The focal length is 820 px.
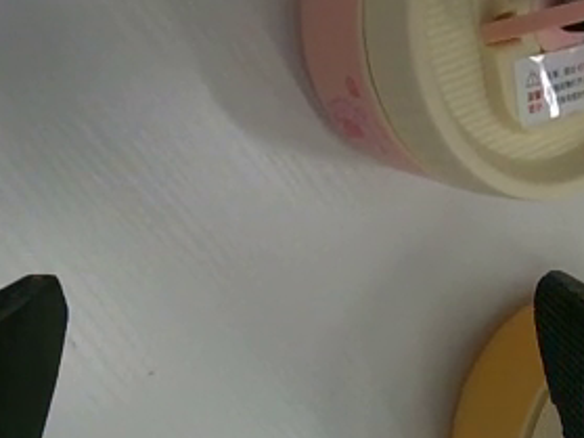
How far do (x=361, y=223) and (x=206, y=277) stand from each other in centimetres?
6.4

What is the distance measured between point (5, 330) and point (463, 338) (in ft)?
0.820

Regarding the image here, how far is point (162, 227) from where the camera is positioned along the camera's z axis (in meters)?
0.261

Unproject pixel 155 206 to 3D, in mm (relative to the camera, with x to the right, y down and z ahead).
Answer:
(-43, -4, 258)

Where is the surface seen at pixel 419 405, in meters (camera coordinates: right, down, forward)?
(0.052, 0.076, 0.336)

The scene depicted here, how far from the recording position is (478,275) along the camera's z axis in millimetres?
339

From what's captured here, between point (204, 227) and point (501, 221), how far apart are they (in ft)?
0.448

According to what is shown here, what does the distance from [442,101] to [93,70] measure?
0.102 m

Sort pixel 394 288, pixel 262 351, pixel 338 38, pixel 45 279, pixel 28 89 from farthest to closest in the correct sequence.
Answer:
1. pixel 394 288
2. pixel 262 351
3. pixel 338 38
4. pixel 28 89
5. pixel 45 279

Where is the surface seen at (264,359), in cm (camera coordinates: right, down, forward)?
(-1.0, 4.9, 29.1)

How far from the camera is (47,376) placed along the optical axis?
142mm

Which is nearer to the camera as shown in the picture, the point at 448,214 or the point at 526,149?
the point at 526,149

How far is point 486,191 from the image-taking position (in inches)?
9.98

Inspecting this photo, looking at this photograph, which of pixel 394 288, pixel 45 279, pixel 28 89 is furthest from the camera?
pixel 394 288

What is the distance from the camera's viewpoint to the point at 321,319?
0.987ft

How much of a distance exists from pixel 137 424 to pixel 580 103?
0.177m

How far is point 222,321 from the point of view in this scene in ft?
0.915

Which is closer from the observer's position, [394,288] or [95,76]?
[95,76]

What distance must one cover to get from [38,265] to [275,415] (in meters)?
0.106

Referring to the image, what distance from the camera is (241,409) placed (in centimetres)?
29.0

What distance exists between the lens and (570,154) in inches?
10.41

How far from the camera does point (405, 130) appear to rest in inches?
9.73
